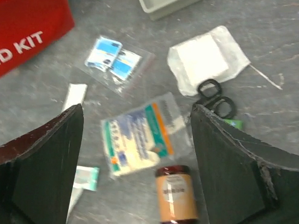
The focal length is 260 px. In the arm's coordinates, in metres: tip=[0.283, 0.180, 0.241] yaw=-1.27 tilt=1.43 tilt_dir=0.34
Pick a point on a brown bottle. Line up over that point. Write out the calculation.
Brown bottle: at (176, 193)
Spot straight below the gripper: (187, 173)
Error right in the picture ≈ -0.013 m
Error up in the picture ≈ -0.023 m
Picture right, in the arm's axes = (cos(yaw), sin(yaw)) = (cos(-1.27), sin(-1.27)) = (0.296, -0.955)
Picture up, in the arm's axes = (-sin(yaw), cos(yaw)) = (0.955, 0.296)
Move = error right · picture right + error up · picture up = -0.013 · (0.296, -0.955) + (-0.023) · (0.955, 0.296) = (-0.026, 0.006) m
New position = tip + move = (0.283, 0.180) + (-0.026, 0.006) = (0.257, 0.186) m
Length of the move = √((-0.026)² + 0.006²) = 0.027 m
Lined up before the move (within 0.02 m)? 0.027 ≥ 0.02, so no
